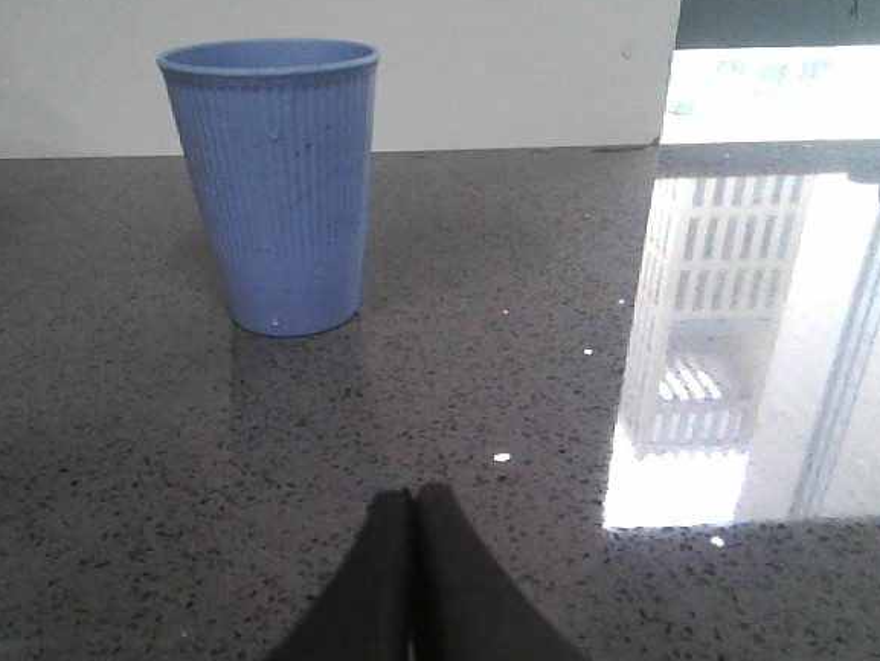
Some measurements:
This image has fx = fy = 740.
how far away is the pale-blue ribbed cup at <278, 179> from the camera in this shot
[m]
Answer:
Around 0.261 m.
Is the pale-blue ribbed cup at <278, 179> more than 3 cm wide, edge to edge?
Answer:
yes
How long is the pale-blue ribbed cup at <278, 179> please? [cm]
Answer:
around 12.0 cm
